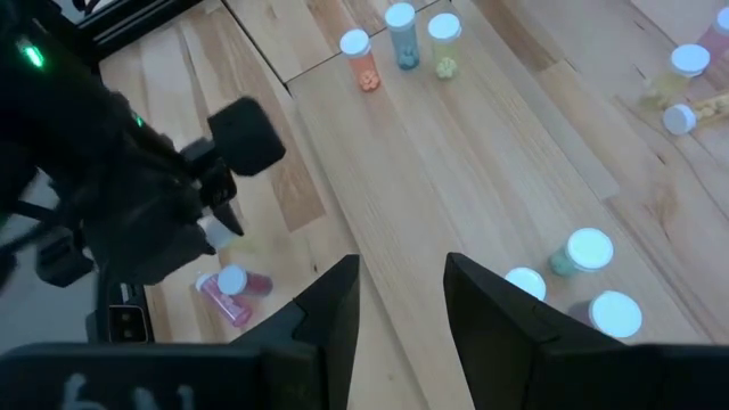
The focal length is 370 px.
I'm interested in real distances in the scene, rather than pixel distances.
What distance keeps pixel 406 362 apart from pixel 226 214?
8.06 inches

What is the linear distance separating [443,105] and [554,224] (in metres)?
0.15

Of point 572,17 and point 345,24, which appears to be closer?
point 572,17

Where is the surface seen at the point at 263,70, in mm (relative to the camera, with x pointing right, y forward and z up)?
(-140, 482, 179)

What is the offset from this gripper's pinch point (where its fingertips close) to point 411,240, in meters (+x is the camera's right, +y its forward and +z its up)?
(0.025, 0.214, -0.011)

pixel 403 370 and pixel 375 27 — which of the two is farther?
pixel 375 27

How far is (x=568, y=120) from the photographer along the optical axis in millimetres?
369

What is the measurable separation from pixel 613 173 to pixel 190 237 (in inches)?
14.17

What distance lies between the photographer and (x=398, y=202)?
1.106ft

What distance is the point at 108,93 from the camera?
0.669 feet

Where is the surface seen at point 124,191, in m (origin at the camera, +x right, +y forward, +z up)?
(-0.135, 0.201, 0.008)

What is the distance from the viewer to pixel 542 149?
1.050ft

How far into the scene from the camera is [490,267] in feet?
0.99

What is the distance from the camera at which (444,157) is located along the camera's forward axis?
13.36 inches

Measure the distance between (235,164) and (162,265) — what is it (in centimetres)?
7.7

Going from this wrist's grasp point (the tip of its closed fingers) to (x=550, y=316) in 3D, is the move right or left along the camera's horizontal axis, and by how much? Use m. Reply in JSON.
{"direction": "right", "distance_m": 0.022}

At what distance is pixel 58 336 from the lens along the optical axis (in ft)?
1.39

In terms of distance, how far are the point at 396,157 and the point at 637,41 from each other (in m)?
0.28

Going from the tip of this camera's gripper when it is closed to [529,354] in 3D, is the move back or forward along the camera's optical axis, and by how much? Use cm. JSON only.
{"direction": "back", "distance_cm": 5.0}

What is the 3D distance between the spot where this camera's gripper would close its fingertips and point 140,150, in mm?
182

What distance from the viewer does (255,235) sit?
41.1 centimetres

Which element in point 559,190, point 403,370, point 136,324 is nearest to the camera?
point 559,190

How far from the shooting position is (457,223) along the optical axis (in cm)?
31.9

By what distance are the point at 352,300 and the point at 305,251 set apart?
31.3cm

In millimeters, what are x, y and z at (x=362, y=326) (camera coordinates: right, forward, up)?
(-7, 354, -114)

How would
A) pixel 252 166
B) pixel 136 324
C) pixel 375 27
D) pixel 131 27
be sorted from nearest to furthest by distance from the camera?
pixel 252 166 → pixel 136 324 → pixel 375 27 → pixel 131 27

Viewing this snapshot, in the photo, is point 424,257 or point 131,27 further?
point 131,27
